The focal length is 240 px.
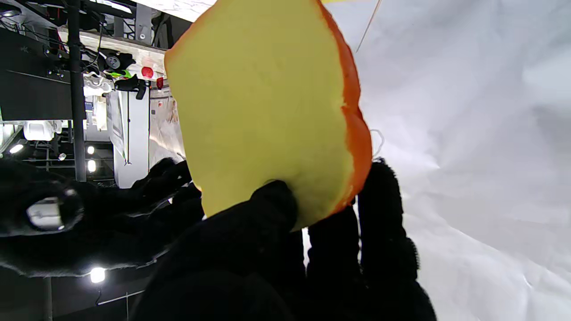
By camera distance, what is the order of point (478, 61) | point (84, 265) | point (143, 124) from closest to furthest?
point (84, 265) < point (478, 61) < point (143, 124)

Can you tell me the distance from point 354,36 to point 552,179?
1.874ft

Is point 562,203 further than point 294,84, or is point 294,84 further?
point 562,203

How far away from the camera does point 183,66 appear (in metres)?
0.136

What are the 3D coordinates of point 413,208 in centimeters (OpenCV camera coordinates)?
(37.0, 10.5, 67.6)

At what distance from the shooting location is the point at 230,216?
7.4 cm

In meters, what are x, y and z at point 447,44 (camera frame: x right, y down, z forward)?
(0.411, -0.309, 0.592)

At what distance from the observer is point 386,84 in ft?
2.215

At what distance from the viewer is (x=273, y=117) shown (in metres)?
0.102

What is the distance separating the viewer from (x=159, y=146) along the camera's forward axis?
2.278m

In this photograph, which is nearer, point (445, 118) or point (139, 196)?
point (139, 196)

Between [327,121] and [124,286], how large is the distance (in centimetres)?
378.2

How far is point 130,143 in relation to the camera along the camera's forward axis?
318.0cm

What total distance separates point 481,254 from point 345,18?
69.8 centimetres

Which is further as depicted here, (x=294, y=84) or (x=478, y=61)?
(x=478, y=61)

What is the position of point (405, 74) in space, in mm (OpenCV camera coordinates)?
(333, -257, 647)

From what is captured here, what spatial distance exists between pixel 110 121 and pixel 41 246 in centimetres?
380.7

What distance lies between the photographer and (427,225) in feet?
2.079

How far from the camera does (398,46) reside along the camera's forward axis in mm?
647

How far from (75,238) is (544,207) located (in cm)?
72.9

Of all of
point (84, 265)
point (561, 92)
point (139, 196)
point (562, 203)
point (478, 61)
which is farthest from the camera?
point (478, 61)

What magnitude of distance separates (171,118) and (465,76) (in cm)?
198.4

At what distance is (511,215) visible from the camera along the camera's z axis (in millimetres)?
509
